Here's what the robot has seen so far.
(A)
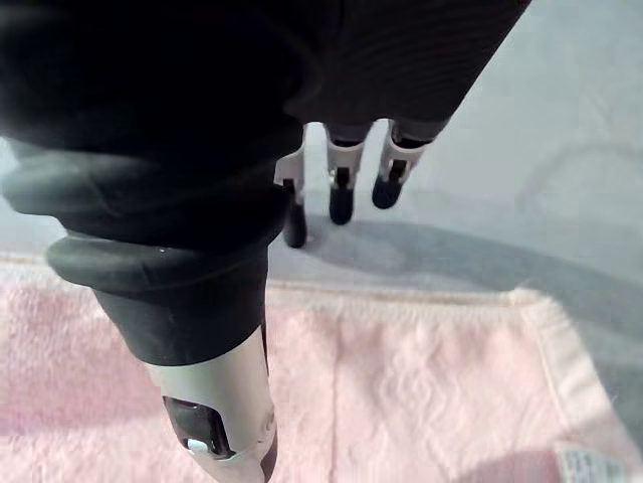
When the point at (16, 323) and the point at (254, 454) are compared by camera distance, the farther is the point at (16, 323).
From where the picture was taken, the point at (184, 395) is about 6.9 cm away.
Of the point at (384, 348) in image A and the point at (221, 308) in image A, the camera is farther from the point at (384, 348) in image A.
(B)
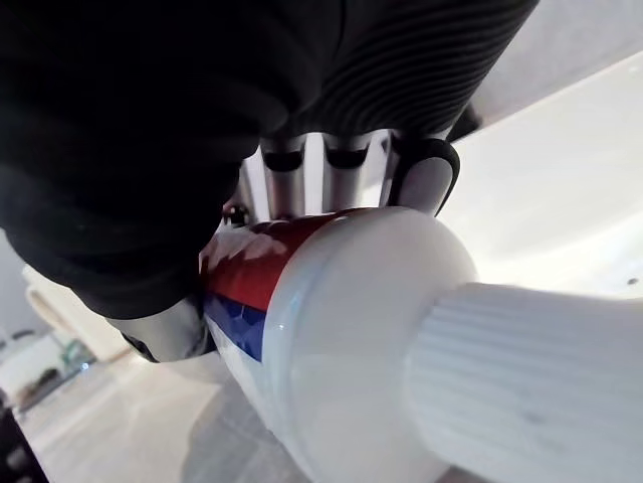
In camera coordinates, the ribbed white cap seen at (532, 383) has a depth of 4.7 cm.
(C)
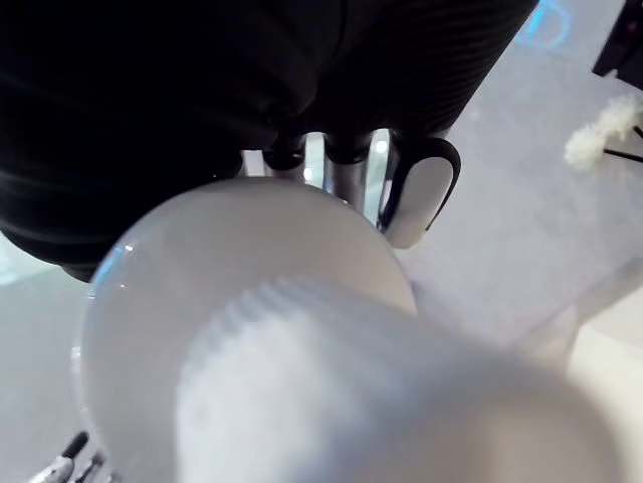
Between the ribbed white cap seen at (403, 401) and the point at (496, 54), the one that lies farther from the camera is the ribbed white cap seen at (403, 401).
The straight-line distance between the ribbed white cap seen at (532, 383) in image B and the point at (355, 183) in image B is 9.8 cm.
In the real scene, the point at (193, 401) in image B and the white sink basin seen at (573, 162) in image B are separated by 33.3 cm, point to point.
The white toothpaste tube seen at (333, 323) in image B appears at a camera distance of 5.7 cm.
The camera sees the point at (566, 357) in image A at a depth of 18.5 cm.
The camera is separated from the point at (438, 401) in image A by 16.7 cm.
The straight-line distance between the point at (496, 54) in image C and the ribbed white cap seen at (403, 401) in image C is 10.8 cm.
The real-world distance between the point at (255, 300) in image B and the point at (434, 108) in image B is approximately 6.9 cm.
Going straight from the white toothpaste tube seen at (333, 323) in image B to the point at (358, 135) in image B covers 6.4 cm.
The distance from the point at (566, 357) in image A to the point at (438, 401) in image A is 9.0 cm.
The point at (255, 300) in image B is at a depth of 6.8 cm.
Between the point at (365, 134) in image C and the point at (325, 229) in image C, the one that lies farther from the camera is the point at (365, 134) in image C.
